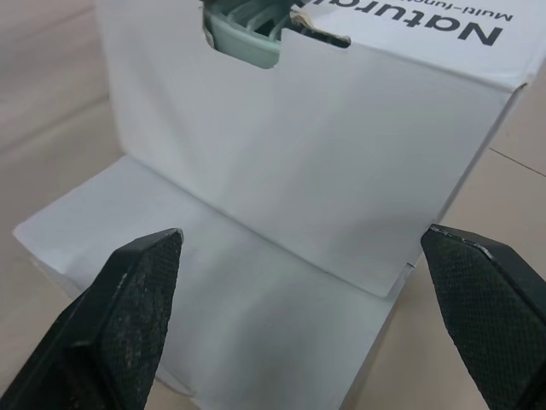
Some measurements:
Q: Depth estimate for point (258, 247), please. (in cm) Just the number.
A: 13.9
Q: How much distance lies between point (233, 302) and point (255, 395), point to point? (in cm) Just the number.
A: 3.2
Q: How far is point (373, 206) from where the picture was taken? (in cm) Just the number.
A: 10.2
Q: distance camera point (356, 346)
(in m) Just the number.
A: 0.115
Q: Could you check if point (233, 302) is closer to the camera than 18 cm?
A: Yes.
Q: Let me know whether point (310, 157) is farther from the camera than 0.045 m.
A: Yes.
